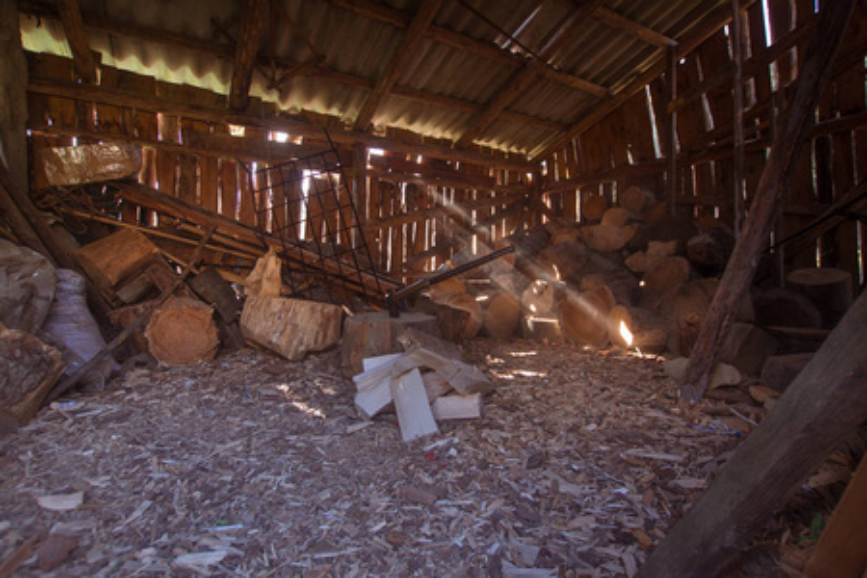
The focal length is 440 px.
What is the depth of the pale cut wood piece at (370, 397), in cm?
280.9
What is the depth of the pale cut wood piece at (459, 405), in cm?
277.1
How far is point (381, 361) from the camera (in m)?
3.082
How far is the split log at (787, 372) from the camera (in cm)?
303.6
